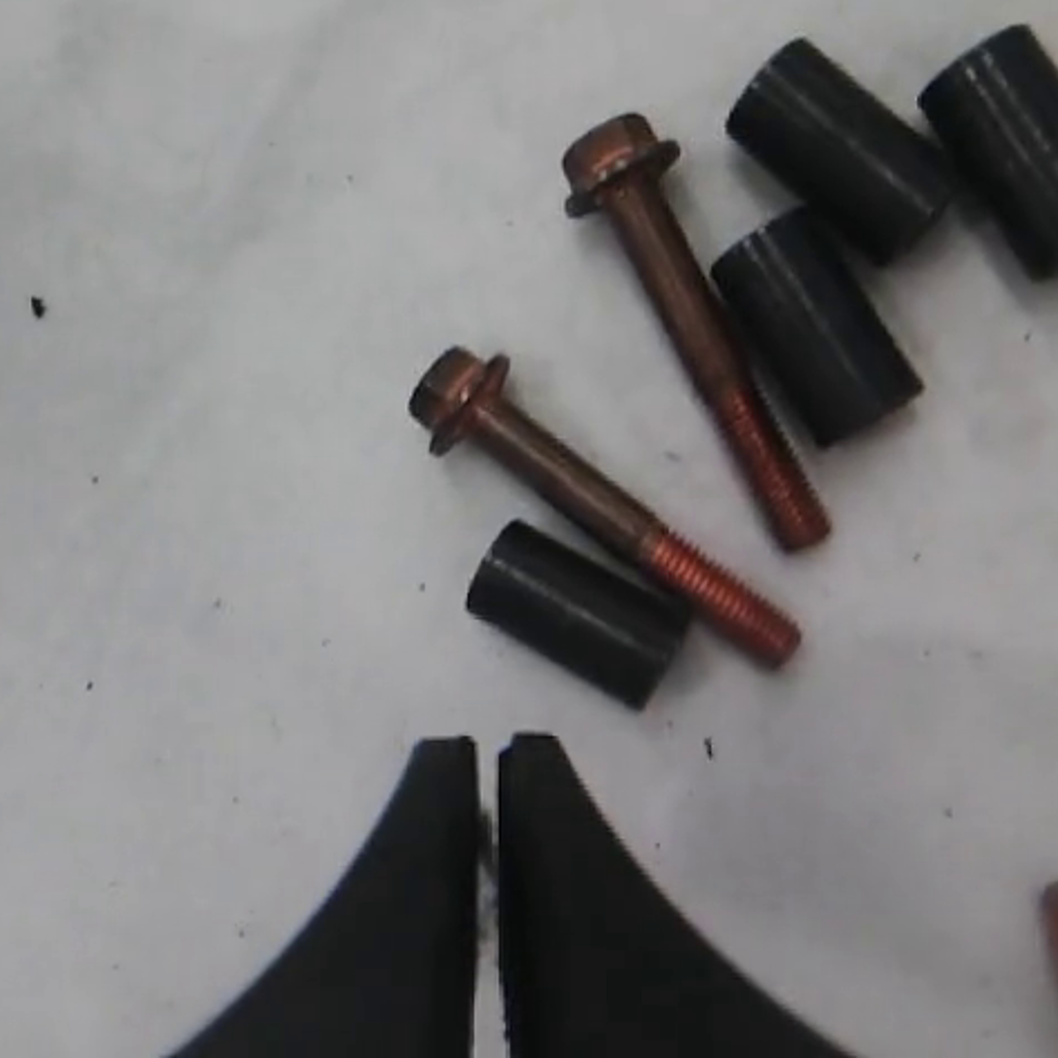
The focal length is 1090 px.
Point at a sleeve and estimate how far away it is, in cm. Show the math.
Location: (575, 613)
Opposite edges: (484, 555), (669, 664)
Apparent size = √((669 - 484)² + (664 - 555)²) = 215 px
Actual size ≈ 3.3 cm
Depth = focal length · actual size / apparent size = 1090 · 3.3 / 215 = 16.7 cm
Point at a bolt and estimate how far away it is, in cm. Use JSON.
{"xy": [598, 506], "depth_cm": 17.7}
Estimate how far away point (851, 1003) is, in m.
0.179
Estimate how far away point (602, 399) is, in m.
0.186
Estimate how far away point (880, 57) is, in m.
0.174
